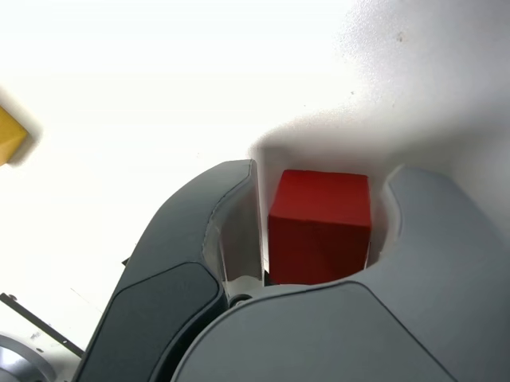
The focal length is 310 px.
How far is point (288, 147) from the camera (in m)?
0.151
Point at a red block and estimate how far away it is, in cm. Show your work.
Location: (319, 239)
Endpoints: (268, 226), (370, 226)
Size in pixels = 370 - 268 = 102 px
Real size ≈ 3.9 cm
Depth = focal length * real size / size in pixels = 310 * 3.9 / 102 = 11.9 cm
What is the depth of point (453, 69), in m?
0.117
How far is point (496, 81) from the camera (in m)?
0.115
